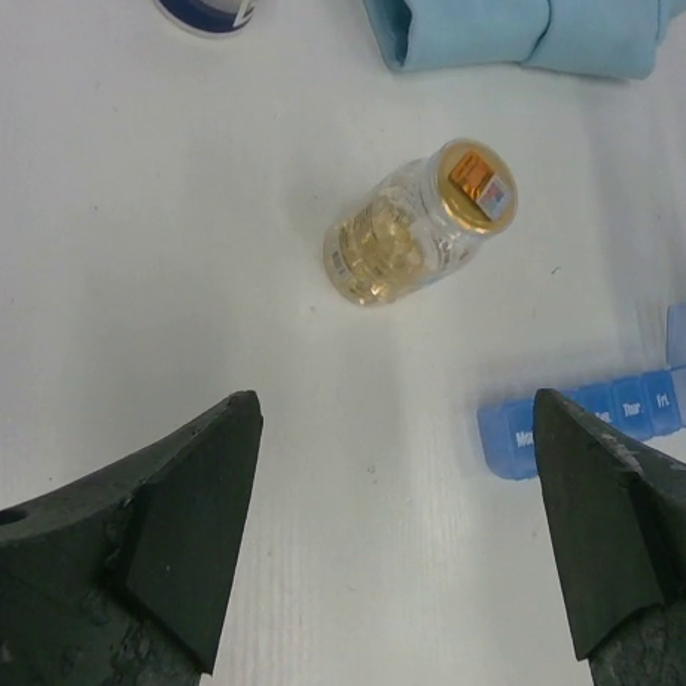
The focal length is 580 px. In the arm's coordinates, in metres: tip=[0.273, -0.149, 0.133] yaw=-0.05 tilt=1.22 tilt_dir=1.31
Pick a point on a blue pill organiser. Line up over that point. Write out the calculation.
Blue pill organiser: pixel (654, 404)
Spot straight below the gripper: (257, 442)
Offset right in the image ≈ 0.234 m
Offset up in the image ≈ 0.029 m
Image right, in the arm's axes = (cos(yaw), sin(yaw)) = (cos(-0.05), sin(-0.05)) = (0.999, -0.050)
Image up, in the arm's axes = (-sin(yaw), cos(yaw)) = (0.050, 0.999)
Move = offset right × image right + offset up × image up = 0.234 × (0.999, -0.050) + 0.029 × (0.050, 0.999) = (0.235, 0.017) m
Goal = tip + move = (0.273, -0.149) + (0.235, 0.017) = (0.508, -0.132) m
Distance to move = √(0.235² + 0.017²) = 0.236 m
Already lined up (within 0.02 m)? 0.236 ≥ 0.02, so no
